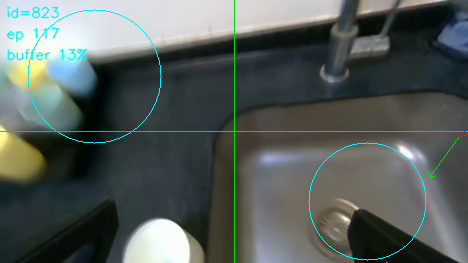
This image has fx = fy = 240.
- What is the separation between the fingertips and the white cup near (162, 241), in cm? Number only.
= 21.0
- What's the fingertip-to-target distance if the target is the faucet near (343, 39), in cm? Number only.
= 34.2
